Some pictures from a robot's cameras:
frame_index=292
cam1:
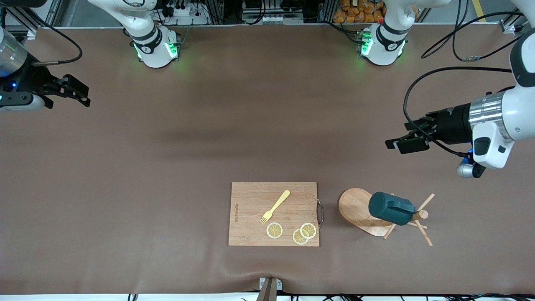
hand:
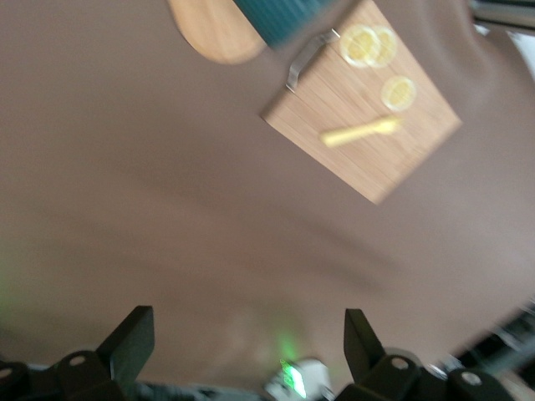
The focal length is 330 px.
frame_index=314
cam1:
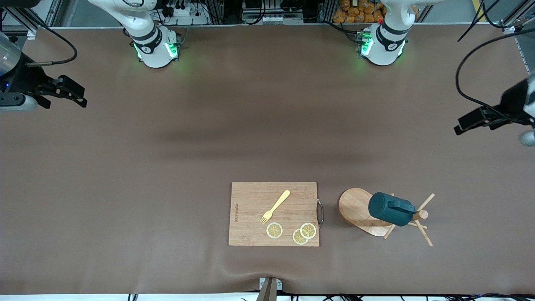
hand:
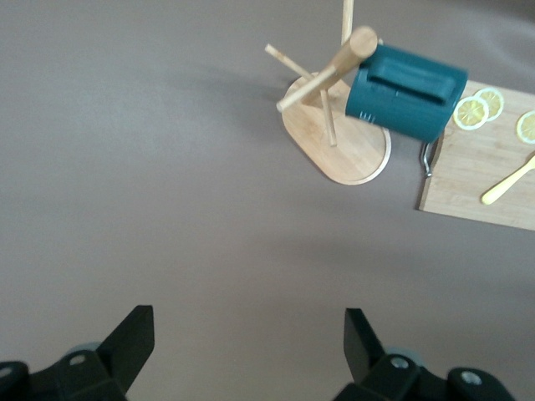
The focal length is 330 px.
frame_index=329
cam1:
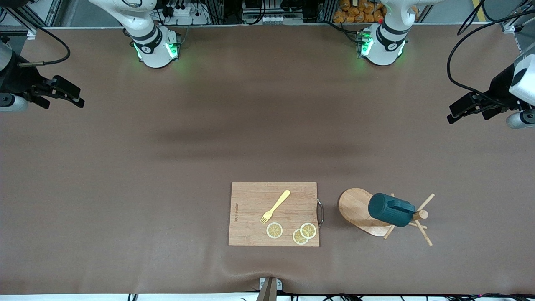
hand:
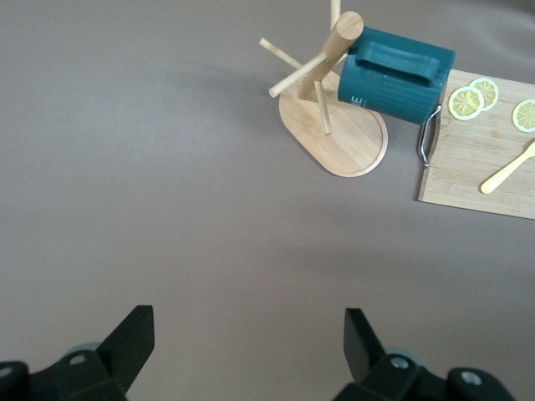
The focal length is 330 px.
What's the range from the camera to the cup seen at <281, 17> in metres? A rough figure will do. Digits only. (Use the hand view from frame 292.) 0.22
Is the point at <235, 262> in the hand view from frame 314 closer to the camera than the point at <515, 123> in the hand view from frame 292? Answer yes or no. Yes.
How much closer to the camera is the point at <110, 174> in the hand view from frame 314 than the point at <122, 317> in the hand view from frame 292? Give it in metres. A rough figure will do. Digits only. 0.19
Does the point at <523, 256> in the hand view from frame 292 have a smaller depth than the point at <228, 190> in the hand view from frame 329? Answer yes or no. No.
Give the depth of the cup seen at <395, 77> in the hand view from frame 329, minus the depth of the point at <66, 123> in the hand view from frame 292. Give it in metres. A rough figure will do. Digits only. -0.17
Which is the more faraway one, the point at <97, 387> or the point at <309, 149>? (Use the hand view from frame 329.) point at <309, 149>
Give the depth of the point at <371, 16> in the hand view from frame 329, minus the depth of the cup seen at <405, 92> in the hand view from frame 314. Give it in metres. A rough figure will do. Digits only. 0.26
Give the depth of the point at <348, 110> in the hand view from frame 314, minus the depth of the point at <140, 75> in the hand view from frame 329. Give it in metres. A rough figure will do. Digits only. -0.22
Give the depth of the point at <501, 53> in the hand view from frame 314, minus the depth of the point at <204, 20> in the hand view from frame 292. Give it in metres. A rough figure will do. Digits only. 0.13
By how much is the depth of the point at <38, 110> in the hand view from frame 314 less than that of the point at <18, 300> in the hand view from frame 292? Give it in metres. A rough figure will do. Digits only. 0.11
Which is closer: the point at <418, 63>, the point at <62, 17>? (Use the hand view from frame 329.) point at <418, 63>
